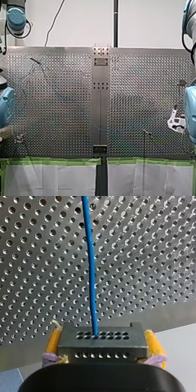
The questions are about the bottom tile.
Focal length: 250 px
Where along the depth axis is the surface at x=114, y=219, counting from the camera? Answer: Depth: 34.1 centimeters.
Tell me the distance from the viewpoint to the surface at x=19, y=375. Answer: I'd say 57.4 centimeters.
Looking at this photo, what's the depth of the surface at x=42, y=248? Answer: Approximately 35.3 centimeters.
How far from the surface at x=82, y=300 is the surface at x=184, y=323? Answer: Roughly 20.8 centimeters in a straight line.
